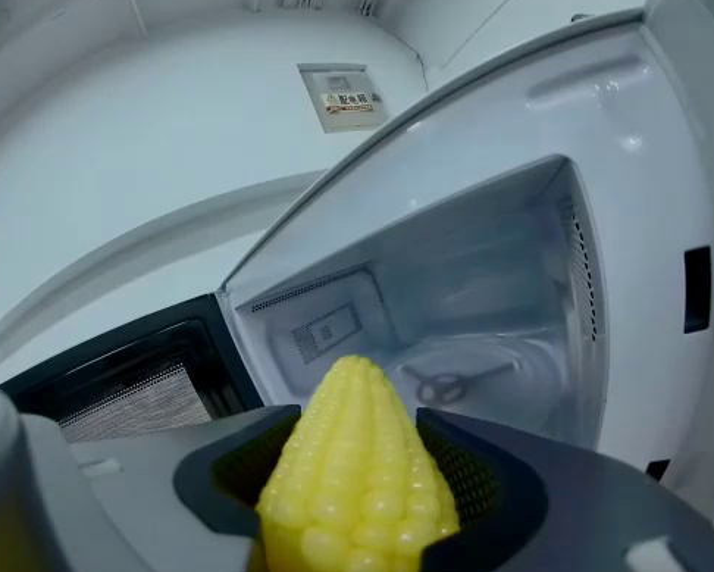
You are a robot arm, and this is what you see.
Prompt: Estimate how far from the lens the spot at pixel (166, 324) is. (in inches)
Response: That's 7.6 inches.

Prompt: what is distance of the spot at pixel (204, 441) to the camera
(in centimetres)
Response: Looks like 5.9 centimetres.

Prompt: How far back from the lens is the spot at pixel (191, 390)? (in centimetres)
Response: Depth: 20.5 centimetres.

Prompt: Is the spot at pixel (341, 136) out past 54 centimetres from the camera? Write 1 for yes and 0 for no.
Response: 1

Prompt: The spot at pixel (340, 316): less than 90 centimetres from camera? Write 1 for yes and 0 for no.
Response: 1

